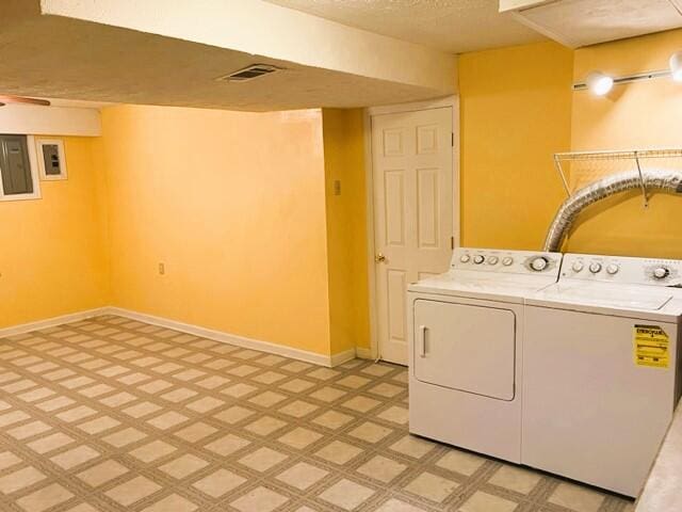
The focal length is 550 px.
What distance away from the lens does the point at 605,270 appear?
2.94 metres

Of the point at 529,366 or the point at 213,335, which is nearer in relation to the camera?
the point at 529,366

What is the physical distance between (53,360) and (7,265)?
1.45 metres

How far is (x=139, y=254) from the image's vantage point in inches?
242

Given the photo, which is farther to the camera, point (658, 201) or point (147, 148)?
point (147, 148)

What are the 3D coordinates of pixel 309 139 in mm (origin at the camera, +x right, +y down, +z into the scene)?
(-248, -922, 4379)

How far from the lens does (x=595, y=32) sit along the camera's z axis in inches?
110

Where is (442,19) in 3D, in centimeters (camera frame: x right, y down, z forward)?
(52, -120, 283)

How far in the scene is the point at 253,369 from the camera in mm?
4531

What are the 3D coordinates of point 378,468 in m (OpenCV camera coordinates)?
(0.20, 1.13, 2.95)

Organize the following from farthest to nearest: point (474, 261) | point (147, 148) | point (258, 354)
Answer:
point (147, 148) > point (258, 354) > point (474, 261)

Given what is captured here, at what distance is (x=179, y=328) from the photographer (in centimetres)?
577

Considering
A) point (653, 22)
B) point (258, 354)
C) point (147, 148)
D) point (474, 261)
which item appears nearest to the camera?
point (653, 22)

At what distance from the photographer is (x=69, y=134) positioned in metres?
6.12

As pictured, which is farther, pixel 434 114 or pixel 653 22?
pixel 434 114

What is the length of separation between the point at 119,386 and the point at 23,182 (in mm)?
2921

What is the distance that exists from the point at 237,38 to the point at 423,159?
2.12m

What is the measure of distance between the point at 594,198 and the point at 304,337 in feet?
8.34

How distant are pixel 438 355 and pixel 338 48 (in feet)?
5.63

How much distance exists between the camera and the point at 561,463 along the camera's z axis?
2.74 m

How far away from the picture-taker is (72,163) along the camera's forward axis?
20.6 ft

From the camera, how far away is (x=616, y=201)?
3.12 metres

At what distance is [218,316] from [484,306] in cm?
314
